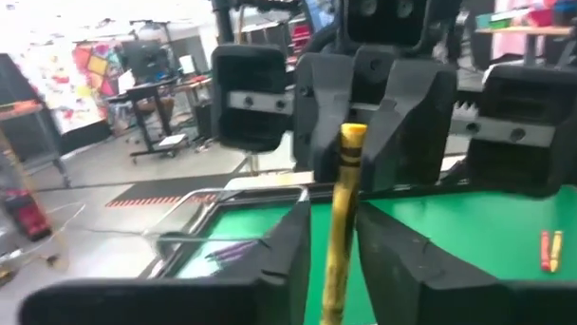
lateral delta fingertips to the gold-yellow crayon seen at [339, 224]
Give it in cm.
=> right 0.1 centimetres
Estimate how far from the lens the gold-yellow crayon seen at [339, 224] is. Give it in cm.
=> ~10.5 centimetres
